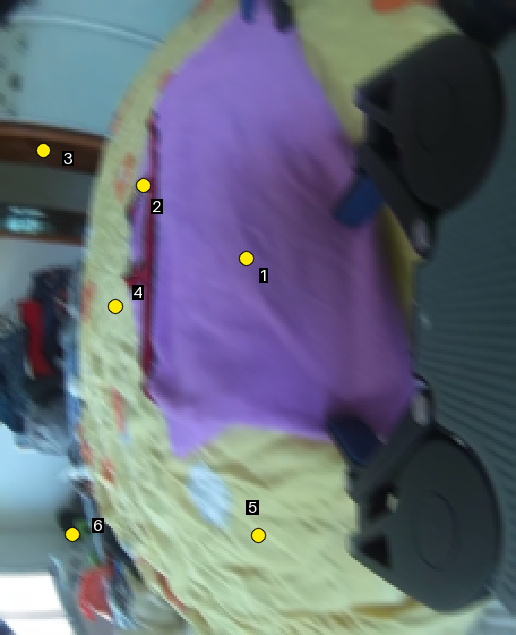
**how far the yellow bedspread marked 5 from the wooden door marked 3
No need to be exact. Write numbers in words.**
Two thousand eight hundred eighty-one millimetres.

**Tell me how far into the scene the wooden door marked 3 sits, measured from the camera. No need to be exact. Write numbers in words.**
One thousand six hundred fifty-three millimetres.

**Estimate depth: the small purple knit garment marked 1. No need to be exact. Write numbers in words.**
One hundred eighty-four millimetres.

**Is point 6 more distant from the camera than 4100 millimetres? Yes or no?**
No.

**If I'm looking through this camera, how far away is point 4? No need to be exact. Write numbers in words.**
Four hundred thirty-two millimetres.

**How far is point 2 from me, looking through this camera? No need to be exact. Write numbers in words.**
Three hundred sixty-eight millimetres.

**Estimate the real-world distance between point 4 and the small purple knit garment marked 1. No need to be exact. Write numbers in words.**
Three hundred thirty-nine millimetres.

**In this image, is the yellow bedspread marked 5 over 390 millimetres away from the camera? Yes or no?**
No.

